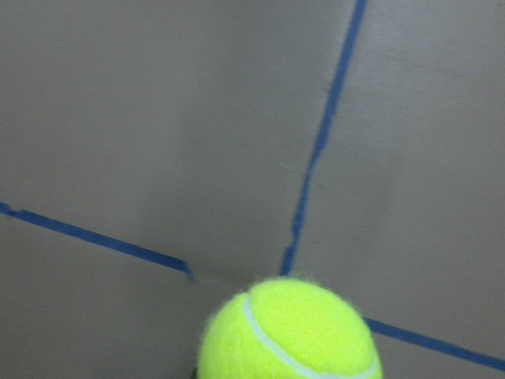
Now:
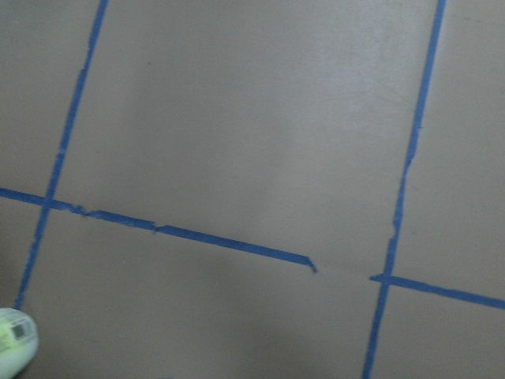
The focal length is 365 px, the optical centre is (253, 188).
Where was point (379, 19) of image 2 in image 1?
out of view
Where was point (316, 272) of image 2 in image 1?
[191, 279]
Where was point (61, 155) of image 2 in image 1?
out of view
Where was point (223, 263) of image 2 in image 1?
[86, 262]
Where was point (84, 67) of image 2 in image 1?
out of view
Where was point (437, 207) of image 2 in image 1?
[348, 211]
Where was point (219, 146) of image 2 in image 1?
[93, 124]
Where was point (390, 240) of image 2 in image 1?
[286, 249]
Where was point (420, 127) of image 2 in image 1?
[336, 112]
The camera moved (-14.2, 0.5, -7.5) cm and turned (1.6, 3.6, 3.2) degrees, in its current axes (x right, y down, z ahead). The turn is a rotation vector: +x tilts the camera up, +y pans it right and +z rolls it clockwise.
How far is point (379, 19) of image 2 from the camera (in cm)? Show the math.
In image 1: out of view, so can't triangulate
Depth by eye ≈ 43.7 cm
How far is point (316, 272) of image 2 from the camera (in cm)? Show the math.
In image 1: (191, 279)
Lens distortion: small
With the camera's turn undone = (191, 279) rotated by (-1.6, -3.6, -3.2) degrees = (172, 295)
Parallax in x = 172 − 316 = -144 px
Pixels from centre = 172 − 253 = -81 px
Depth = (focal length × move right − pixels from centre × move ahead) ÷ parallax = (365 × (-14.2) − (-81) × (-7.5)) ÷ (-144) = (-5183 − 607.5) ÷ (-144) = -5790.5 ÷ (-144) = 40.2 cm
